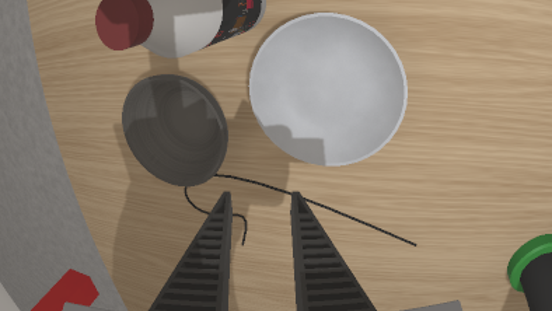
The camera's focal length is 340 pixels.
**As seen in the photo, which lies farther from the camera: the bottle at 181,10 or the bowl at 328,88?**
bowl

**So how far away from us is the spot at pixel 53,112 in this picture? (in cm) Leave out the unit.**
42.2

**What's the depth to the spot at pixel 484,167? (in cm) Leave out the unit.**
30.3

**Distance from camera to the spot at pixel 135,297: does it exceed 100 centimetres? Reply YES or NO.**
NO

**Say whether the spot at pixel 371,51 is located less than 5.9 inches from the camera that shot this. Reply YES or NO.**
NO

